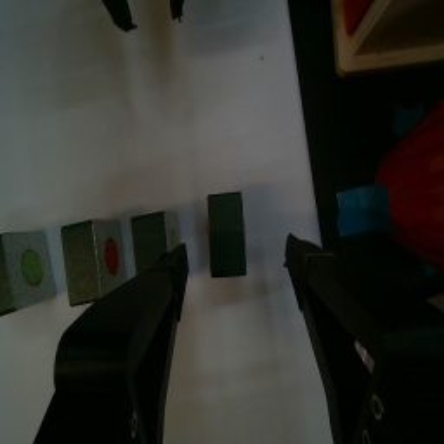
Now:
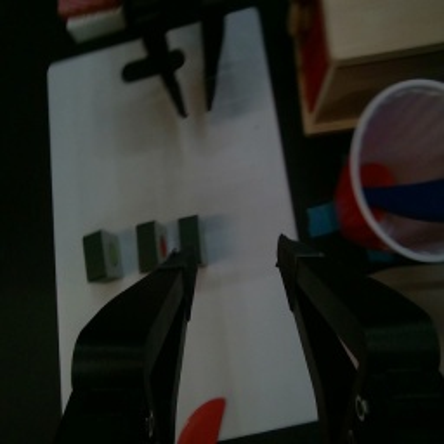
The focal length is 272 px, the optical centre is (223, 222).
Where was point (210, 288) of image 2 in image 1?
[189, 313]
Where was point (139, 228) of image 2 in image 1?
[67, 230]
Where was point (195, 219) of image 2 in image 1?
[160, 217]
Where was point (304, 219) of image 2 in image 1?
[332, 209]
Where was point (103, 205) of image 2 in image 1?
[17, 181]
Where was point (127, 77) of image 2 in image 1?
out of view
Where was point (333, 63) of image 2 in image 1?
out of view
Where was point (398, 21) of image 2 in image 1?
out of view
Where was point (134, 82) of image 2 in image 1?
out of view
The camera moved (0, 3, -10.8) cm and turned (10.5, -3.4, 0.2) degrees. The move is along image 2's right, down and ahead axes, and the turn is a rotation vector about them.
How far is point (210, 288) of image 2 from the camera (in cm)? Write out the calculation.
In image 1: (189, 313)
Lens distortion: small, but non-square pixels can throw off triangulation
Estimated depth ≈ 29.0 cm
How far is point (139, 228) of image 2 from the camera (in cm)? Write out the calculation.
In image 1: (67, 230)
Lens distortion: small
Corrected for the turn = (67, 230) rotated by (-10.5, 3.4, -0.2) degrees = (85, 280)
Parallax in x = 85 - 139 = -54 px
Pixels from centre = 85 - 223 = -138 px
Depth = (focal length * move right - pixels from centre * move ahead) / parallax = (272 * 0 - (-138) * (-10.8)) / (-54) = (0 - 1490.4) / (-54) = -1490.4 / (-54) = 27.6 cm
